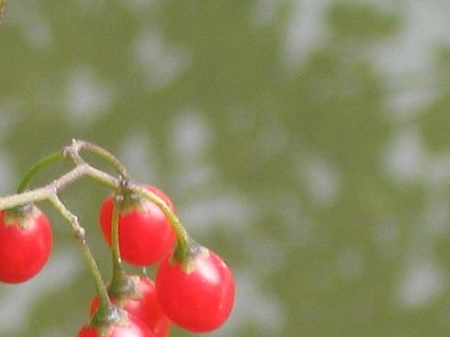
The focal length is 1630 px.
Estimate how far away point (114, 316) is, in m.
0.177
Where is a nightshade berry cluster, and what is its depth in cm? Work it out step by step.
Position in the image: (126, 295)
Edge pixels: (5, 210), (206, 331)
Size in pixels = √((206 - 5)² + (331 - 210)²) = 235 px
True size ≈ 2.6 cm
Depth = focal length × true size / size in pixels = 1630 × 2.6 / 235 = 18.0 cm
